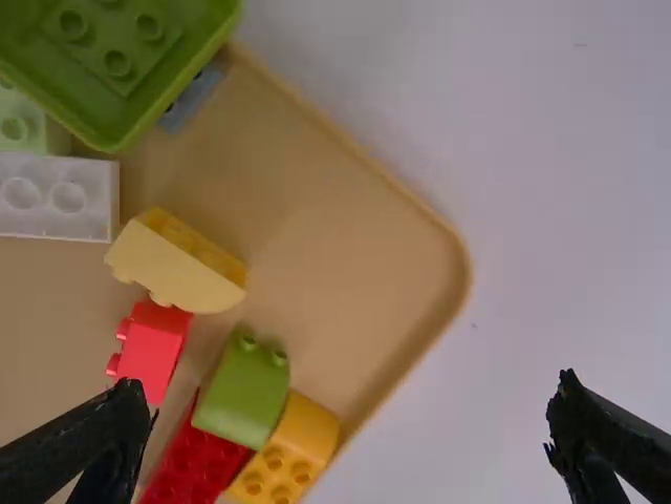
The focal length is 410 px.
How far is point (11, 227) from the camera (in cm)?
15.6
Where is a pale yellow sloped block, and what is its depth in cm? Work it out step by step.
Pixel: (178, 261)
Edges: (121, 233), (239, 303)
Size in pixels = √((239 - 121)² + (303 - 233)²) = 137 px
Physical size ≈ 5.0 cm
Depth = focal length × physical size / size in pixels = 410 × 5.0 / 137 = 15.0 cm
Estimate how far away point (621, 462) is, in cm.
7.1
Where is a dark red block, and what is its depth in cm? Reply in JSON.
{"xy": [194, 463], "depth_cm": 18.7}
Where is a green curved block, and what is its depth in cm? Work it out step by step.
Pixel: (242, 394)
Edges: (222, 438), (271, 349)
Size in pixels = √((271 - 222)² + (438 - 349)²) = 102 px
Physical size ≈ 4.3 cm
Depth = focal length × physical size / size in pixels = 410 × 4.3 / 102 = 17.3 cm
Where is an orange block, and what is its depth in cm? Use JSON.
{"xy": [288, 452], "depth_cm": 19.5}
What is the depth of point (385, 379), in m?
0.21
